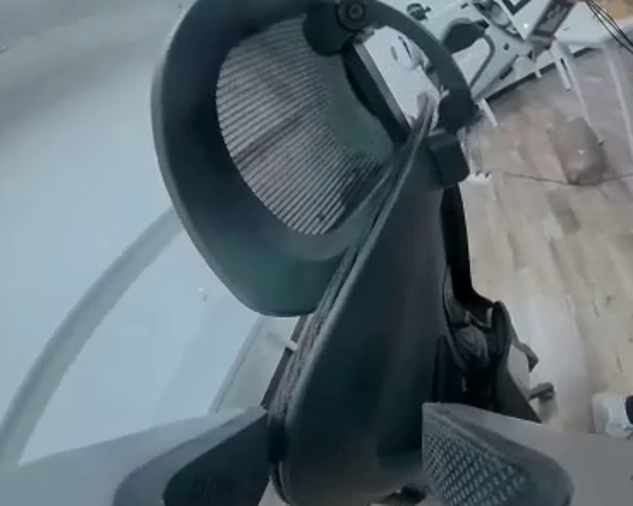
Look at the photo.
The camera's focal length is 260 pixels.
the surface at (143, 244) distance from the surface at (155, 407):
1.0m
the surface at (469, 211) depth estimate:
1.6m
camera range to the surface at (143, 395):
1.3m
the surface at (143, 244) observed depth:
1.6m
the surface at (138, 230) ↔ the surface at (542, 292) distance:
2.2m
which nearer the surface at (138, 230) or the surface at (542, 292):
The surface at (542, 292)
